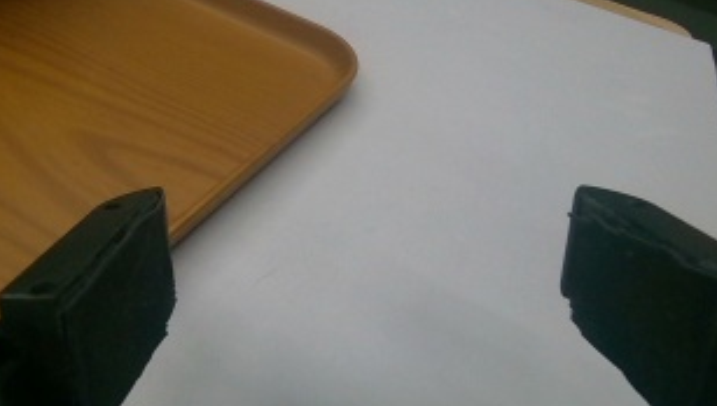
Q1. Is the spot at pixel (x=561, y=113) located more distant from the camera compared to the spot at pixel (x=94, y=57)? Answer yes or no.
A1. Yes.

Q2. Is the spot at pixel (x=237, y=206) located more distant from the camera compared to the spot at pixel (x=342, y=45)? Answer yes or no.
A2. No.

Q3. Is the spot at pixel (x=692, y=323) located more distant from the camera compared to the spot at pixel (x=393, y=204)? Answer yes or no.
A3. No.

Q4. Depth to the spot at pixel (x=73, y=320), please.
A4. 6.0 centimetres.

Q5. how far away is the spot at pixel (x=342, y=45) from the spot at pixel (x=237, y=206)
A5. 10.7 centimetres.

